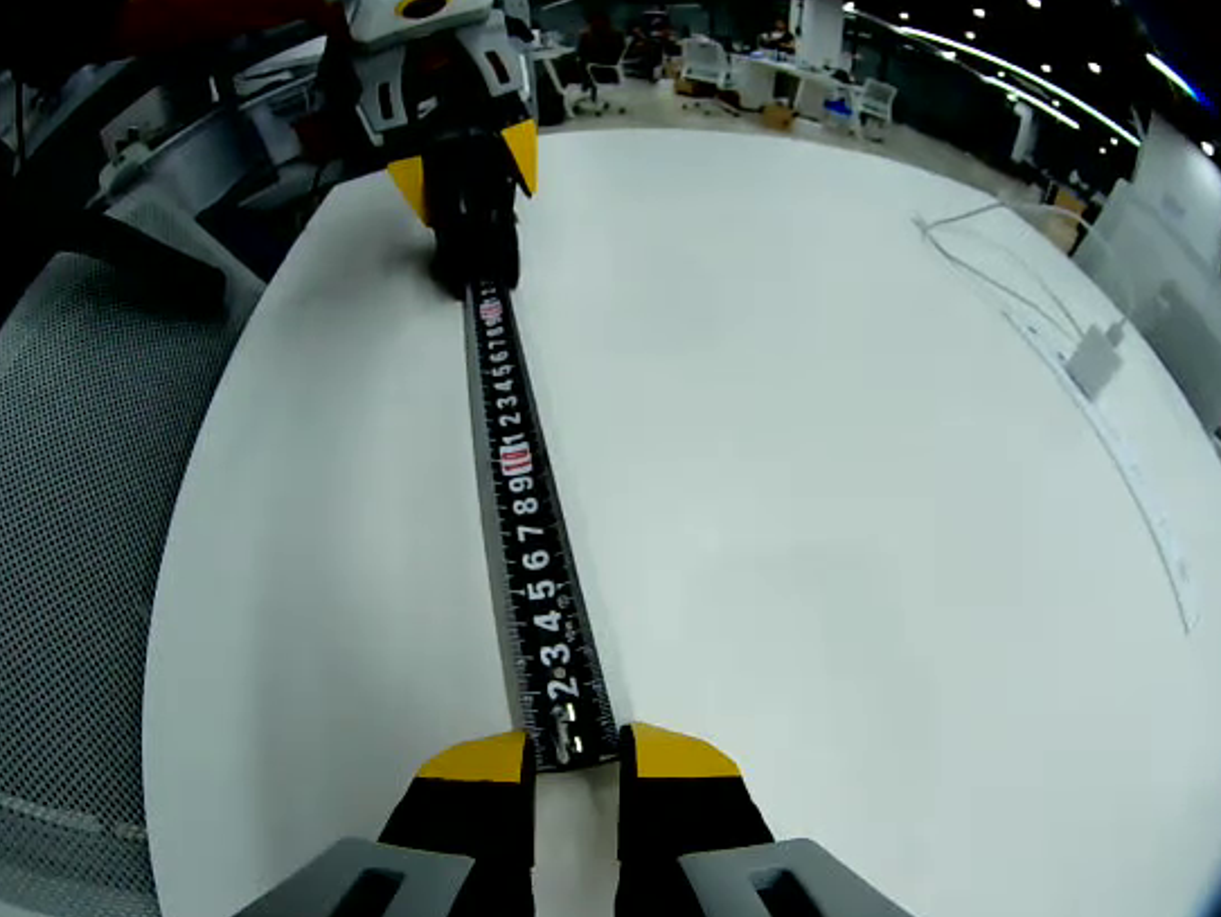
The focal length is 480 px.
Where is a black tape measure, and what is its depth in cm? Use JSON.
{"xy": [557, 674], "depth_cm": 12.3}
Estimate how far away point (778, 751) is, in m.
0.12
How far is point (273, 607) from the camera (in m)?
0.14
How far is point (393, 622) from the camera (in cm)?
14.2
